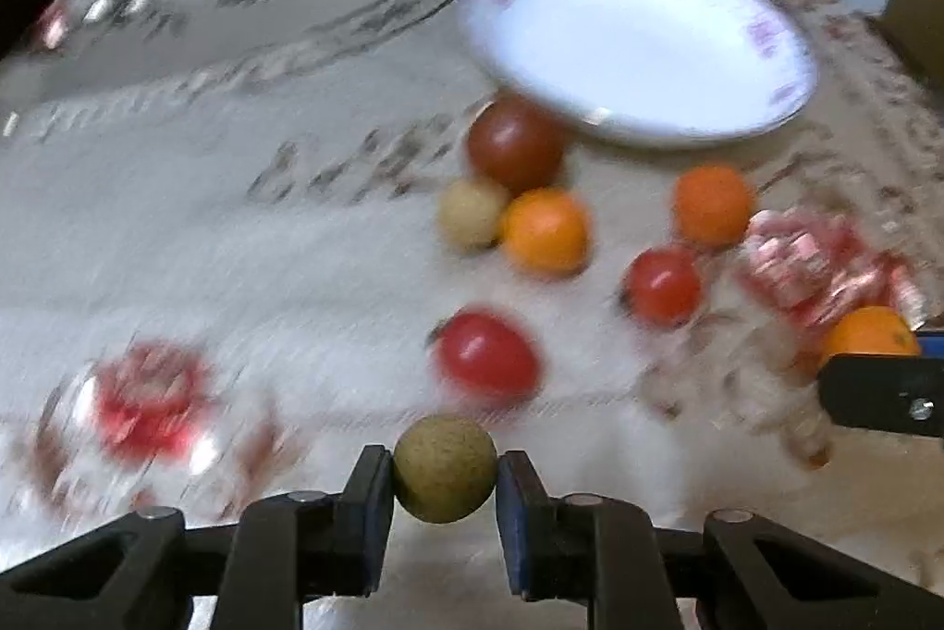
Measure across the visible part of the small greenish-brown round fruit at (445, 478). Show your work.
Actual span: about 2.4 cm
Edges: (445, 413), (445, 524)
Span in pixels = 524 - 413 = 111 px
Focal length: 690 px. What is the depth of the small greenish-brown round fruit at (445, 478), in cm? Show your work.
Distance from the camera = focal length * actual span / span in pixels = 690 * 2.4 / 111 = 14.9 cm
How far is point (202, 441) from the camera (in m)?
0.203
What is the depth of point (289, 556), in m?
0.084
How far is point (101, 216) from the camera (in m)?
0.255
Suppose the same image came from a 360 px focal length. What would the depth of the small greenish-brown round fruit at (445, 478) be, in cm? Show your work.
Distance from the camera = focal length * actual span / span in pixels = 360 * 2.4 / 111 = 7.8 cm
